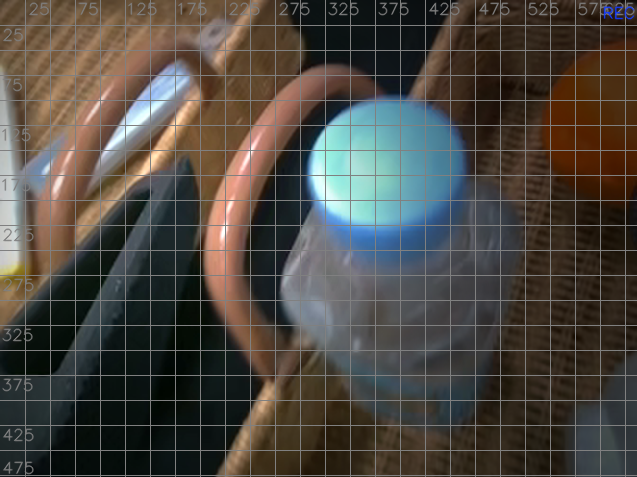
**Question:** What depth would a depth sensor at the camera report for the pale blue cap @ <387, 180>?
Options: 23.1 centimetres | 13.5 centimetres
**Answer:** 13.5 centimetres

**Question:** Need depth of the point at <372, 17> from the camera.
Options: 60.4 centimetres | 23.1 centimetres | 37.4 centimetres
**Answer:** 37.4 centimetres

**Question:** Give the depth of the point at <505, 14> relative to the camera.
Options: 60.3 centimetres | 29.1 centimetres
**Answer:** 29.1 centimetres

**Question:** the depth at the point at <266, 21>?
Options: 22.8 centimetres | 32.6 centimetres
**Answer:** 32.6 centimetres

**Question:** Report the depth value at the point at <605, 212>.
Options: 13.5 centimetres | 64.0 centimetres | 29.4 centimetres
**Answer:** 29.4 centimetres

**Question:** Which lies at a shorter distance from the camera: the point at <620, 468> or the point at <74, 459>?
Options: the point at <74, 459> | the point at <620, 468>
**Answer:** the point at <74, 459>

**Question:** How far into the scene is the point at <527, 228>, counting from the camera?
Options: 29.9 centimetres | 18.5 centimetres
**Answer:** 29.9 centimetres

